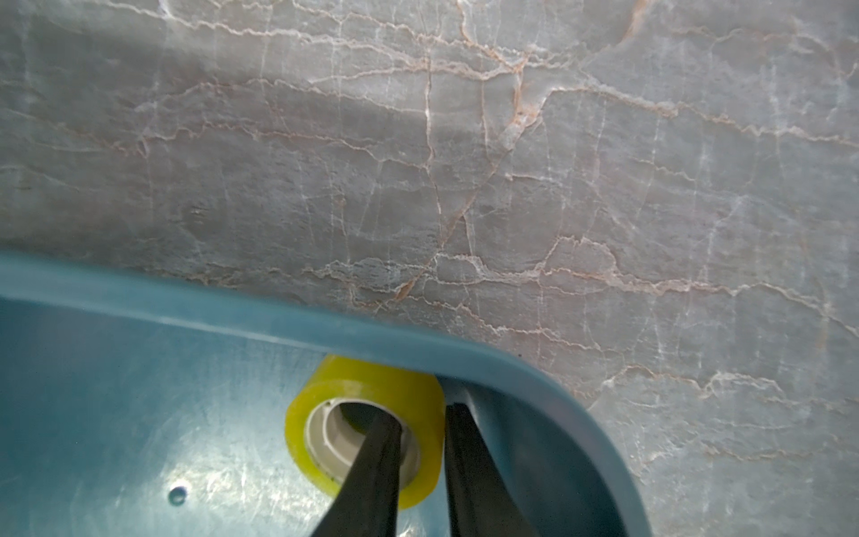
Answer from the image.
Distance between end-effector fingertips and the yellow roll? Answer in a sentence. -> Distance is 31 millimetres.
